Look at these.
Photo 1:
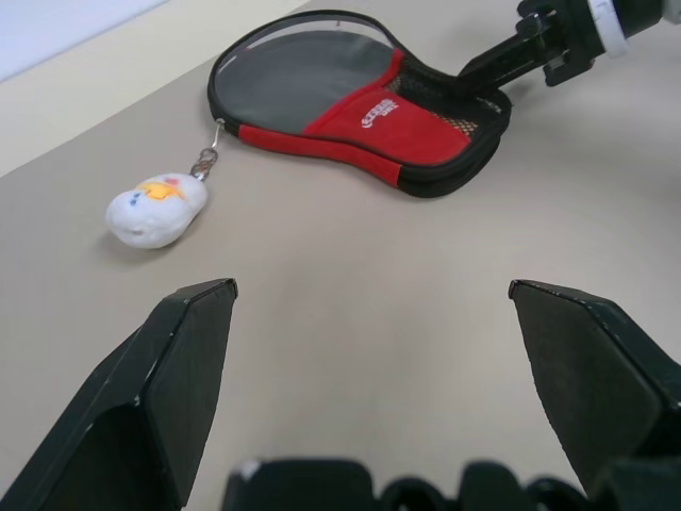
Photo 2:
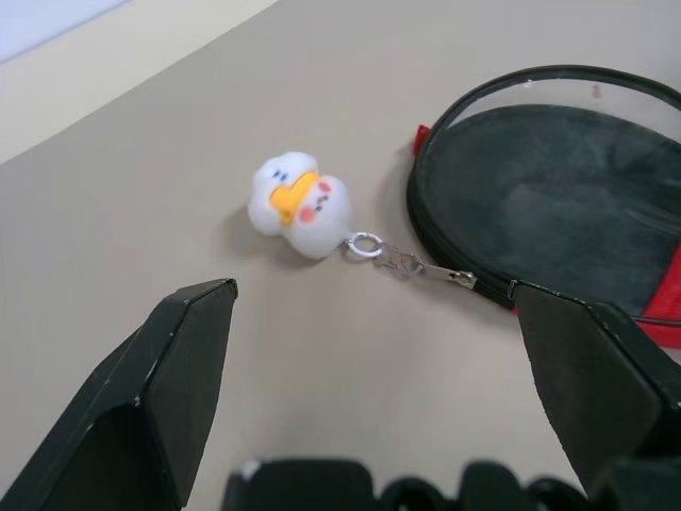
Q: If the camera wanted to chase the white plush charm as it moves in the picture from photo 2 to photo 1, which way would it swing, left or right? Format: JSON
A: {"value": "left"}
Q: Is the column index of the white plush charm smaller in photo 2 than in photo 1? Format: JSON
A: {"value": "no"}
